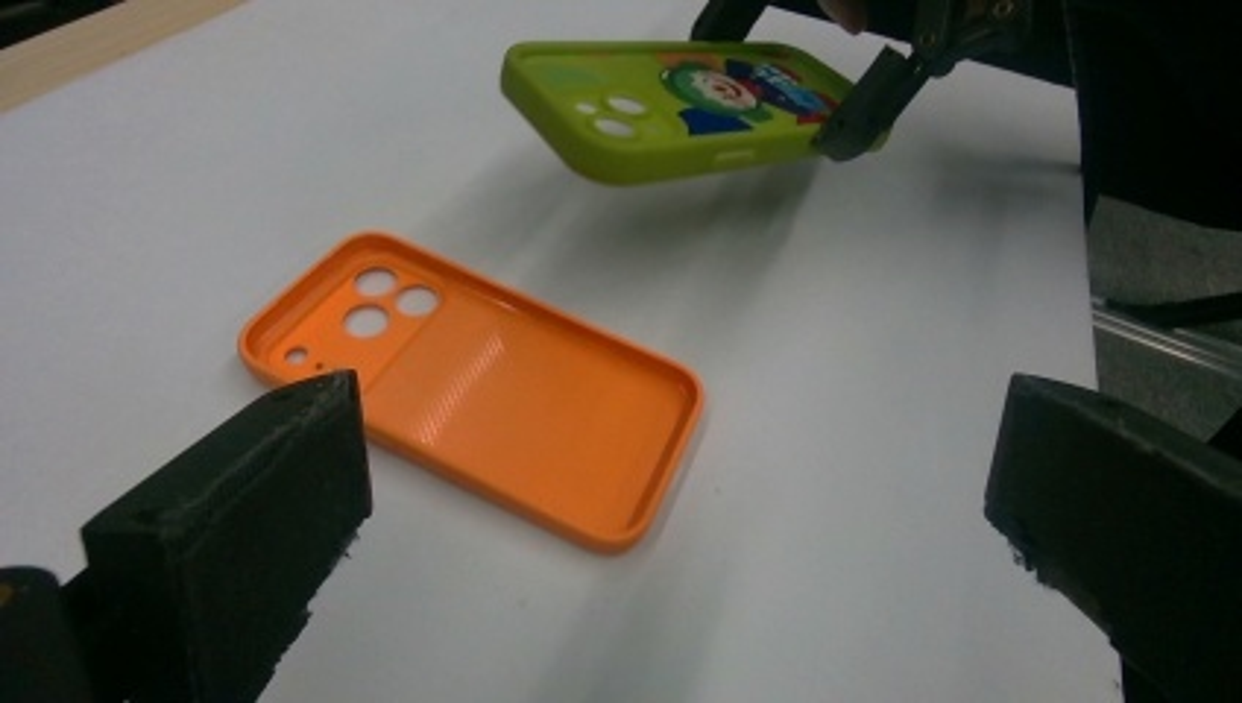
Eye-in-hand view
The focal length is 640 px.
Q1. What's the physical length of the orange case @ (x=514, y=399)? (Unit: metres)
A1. ~0.155 m

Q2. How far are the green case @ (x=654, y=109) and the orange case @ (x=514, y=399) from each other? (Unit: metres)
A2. ~0.112 m

